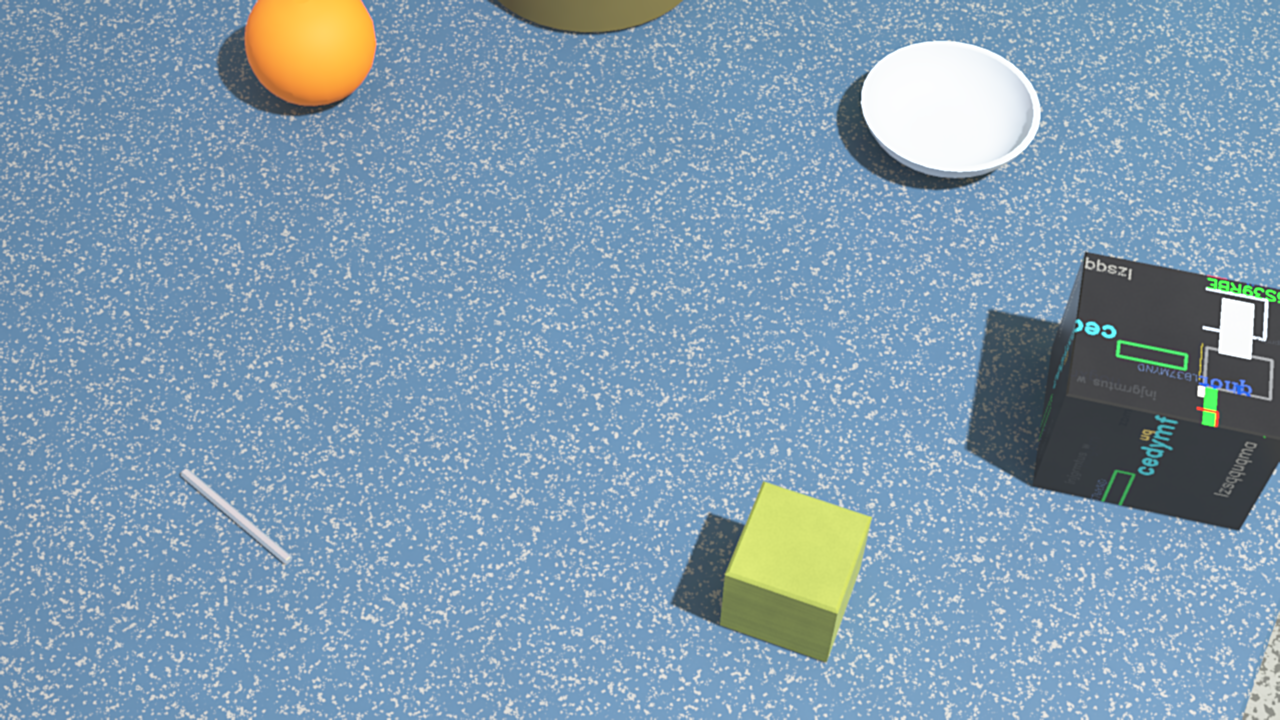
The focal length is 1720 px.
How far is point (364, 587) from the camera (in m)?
0.723
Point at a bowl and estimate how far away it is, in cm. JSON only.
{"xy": [950, 108], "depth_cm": 87.8}
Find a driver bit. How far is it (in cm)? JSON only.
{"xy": [236, 516], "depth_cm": 73.8}
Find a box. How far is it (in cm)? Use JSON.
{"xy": [1163, 392], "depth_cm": 69.5}
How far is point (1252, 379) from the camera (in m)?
0.699
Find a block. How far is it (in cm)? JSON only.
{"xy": [794, 571], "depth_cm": 67.6}
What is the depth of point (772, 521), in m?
0.689
